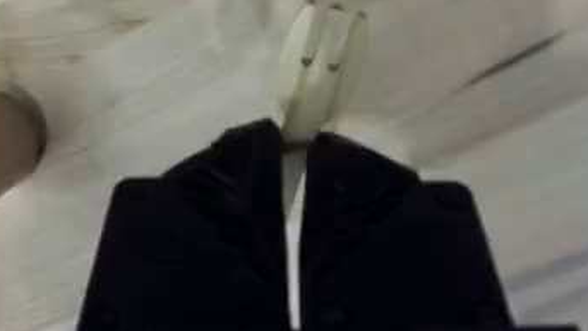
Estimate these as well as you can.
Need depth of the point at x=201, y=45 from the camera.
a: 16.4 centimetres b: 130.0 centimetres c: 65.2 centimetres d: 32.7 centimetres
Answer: d
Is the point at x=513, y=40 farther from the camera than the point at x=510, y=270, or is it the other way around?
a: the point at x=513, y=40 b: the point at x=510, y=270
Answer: b
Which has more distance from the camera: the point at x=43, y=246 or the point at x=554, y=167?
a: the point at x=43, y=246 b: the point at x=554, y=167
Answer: a
